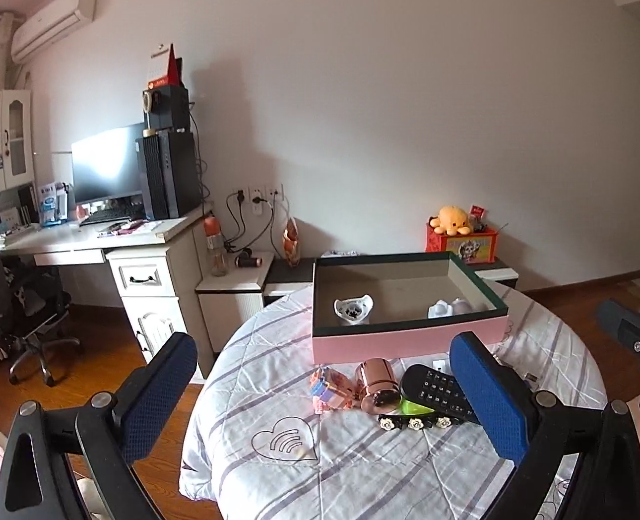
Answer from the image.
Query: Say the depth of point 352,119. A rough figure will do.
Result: Maybe 133 cm.
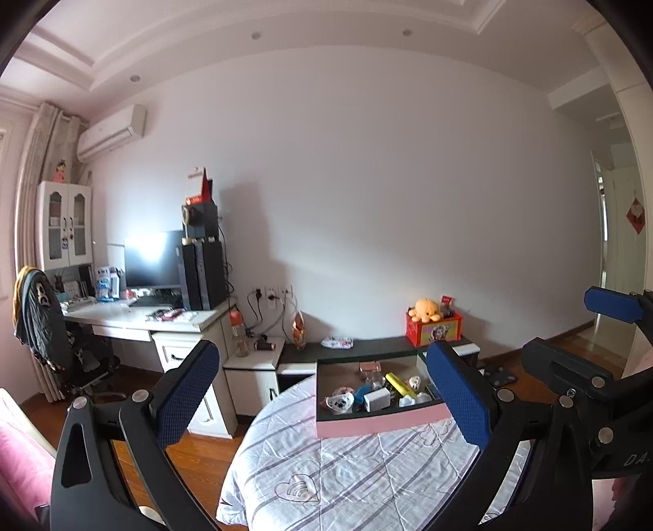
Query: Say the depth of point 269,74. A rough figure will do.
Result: Maybe 139 cm.
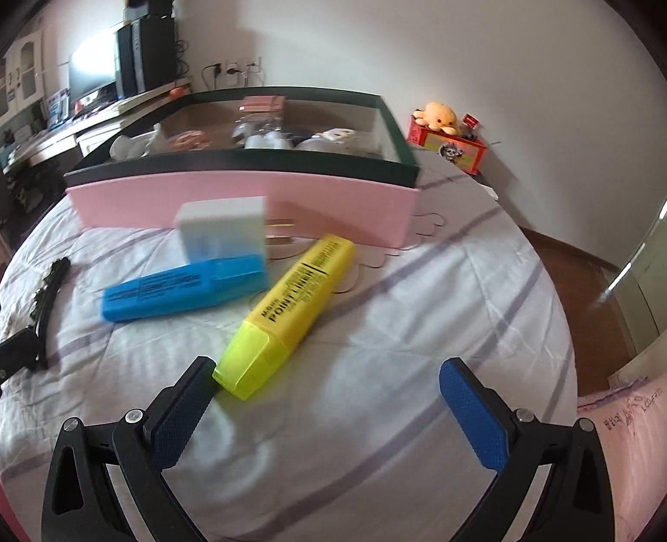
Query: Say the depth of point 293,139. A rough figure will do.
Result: Maybe 23 cm.
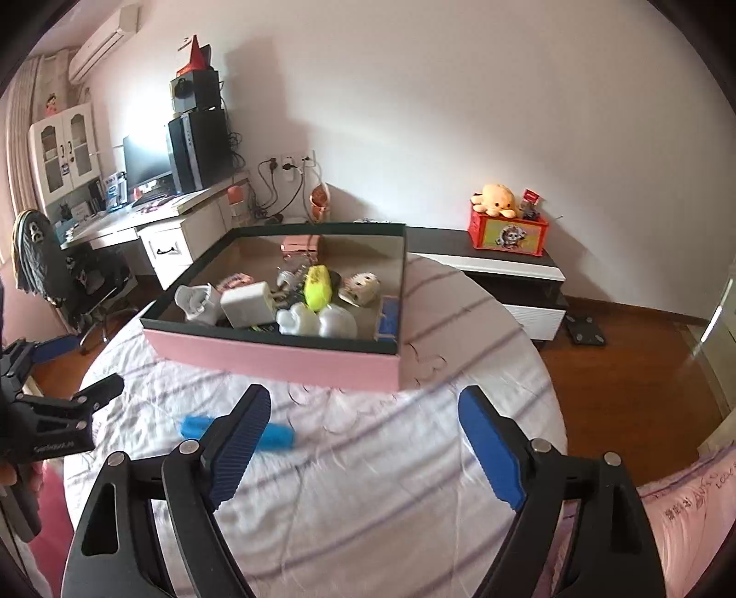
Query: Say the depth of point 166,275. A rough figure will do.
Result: Maybe 104 cm.
